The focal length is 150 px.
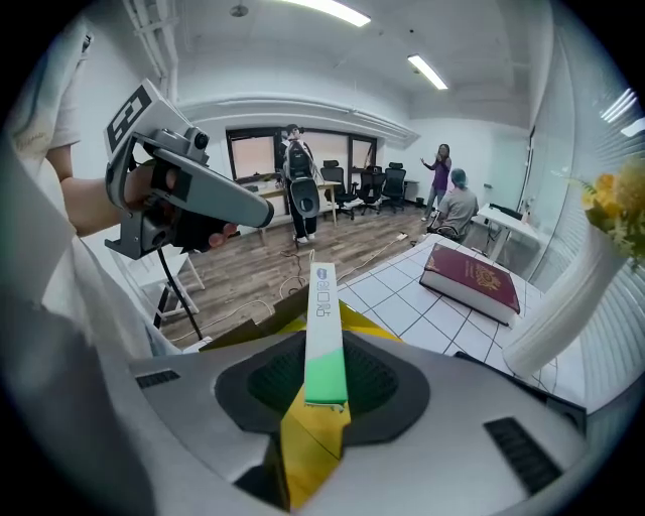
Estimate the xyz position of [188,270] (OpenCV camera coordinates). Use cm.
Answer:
(-177.3, 16.8, 161.5)

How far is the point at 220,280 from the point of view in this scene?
4.825 feet

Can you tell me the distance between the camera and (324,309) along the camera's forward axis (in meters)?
0.106

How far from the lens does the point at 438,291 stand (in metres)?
0.273

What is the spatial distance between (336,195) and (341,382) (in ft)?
9.891

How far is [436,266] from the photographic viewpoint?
27.8cm

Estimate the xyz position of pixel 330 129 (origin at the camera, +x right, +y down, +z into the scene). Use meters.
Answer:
(0.121, -2.629, 2.582)

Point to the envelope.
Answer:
(307, 433)

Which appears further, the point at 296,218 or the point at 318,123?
the point at 318,123

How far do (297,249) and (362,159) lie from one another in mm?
3067

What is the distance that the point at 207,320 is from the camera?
1036 mm

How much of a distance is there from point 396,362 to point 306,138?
3437 mm

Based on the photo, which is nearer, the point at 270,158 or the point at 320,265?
the point at 320,265

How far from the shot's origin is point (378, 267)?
1.178 ft

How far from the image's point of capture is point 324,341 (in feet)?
0.298

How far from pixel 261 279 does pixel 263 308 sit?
394 mm

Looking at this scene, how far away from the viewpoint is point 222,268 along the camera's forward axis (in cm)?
165.4

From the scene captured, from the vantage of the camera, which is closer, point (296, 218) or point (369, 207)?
point (296, 218)
